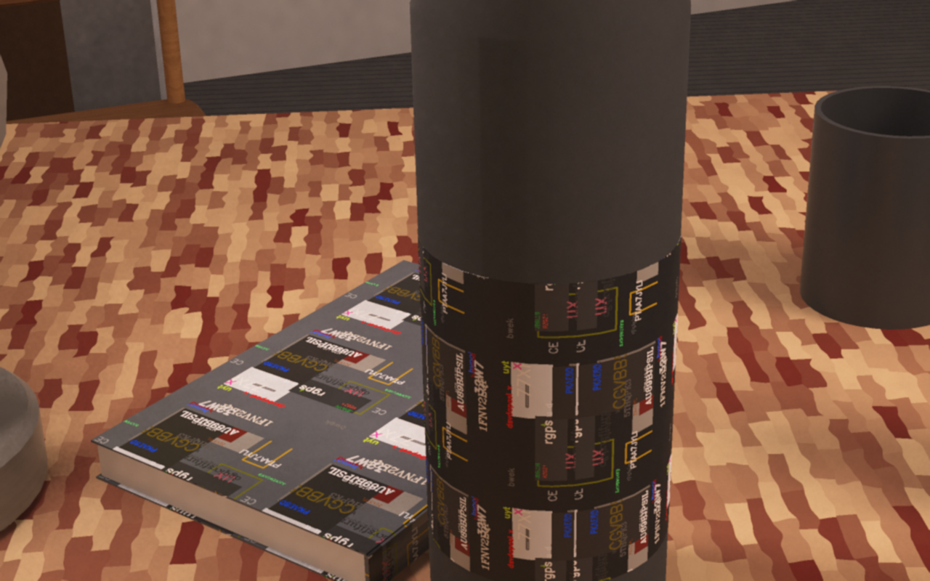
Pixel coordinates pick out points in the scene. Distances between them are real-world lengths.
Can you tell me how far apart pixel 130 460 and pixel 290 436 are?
68 millimetres

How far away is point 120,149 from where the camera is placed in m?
1.044

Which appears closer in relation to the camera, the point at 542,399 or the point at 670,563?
the point at 542,399

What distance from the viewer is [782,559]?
60.7 centimetres

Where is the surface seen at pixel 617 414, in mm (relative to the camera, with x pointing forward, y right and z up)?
(503, 50, -40)

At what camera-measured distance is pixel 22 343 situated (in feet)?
2.583

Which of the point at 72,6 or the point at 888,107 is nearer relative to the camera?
the point at 888,107

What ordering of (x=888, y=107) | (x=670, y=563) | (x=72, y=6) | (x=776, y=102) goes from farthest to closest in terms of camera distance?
(x=72, y=6), (x=776, y=102), (x=888, y=107), (x=670, y=563)

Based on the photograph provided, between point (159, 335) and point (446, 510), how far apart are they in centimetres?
30.2

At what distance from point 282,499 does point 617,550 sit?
0.154 metres

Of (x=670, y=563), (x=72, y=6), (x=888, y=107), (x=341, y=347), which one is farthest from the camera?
(x=72, y=6)

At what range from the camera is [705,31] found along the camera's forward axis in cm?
435.1

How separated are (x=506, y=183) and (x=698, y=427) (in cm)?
26.9

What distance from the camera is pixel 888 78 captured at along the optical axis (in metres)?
3.940

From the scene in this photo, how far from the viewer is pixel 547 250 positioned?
1.550ft

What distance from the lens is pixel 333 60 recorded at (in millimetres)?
4153

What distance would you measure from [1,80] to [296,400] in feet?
0.630

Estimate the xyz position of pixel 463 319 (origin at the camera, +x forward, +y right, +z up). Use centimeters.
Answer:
(49.4, 0.0, -0.9)

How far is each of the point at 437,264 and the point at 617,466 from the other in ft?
0.298

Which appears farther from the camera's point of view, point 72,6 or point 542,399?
point 72,6

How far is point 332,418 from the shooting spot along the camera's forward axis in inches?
26.54

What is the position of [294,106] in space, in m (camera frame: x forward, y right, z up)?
(3.830, -0.423, 0.457)

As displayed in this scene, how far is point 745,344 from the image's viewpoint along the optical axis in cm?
77.1
